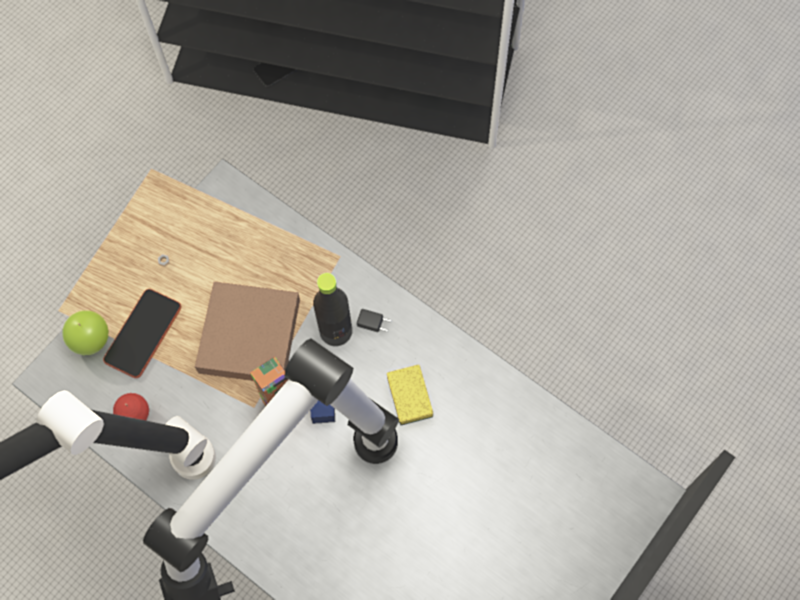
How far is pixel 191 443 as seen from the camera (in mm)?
1873

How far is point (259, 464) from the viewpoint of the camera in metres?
1.47

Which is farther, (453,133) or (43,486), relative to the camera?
(453,133)

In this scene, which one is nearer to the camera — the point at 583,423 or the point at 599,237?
the point at 583,423

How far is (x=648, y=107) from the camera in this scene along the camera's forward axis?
3.12 m

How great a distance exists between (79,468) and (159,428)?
3.673ft

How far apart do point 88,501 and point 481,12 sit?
1450 mm

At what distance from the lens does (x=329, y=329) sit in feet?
6.58

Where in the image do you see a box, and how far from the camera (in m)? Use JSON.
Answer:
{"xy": [246, 329], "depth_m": 2.058}

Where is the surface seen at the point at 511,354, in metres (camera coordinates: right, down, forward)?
(0.275, 0.134, 2.872)

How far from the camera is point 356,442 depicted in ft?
6.51

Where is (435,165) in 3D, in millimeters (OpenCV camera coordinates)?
(93, -354, 3068)

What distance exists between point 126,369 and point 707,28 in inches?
77.26

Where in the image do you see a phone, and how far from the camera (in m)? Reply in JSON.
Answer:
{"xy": [142, 333], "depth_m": 2.090}

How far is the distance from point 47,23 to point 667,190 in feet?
5.78

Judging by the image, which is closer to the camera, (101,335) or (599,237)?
(101,335)

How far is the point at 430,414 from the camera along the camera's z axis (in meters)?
2.01

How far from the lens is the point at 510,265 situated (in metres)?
2.96

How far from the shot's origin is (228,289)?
2.09m
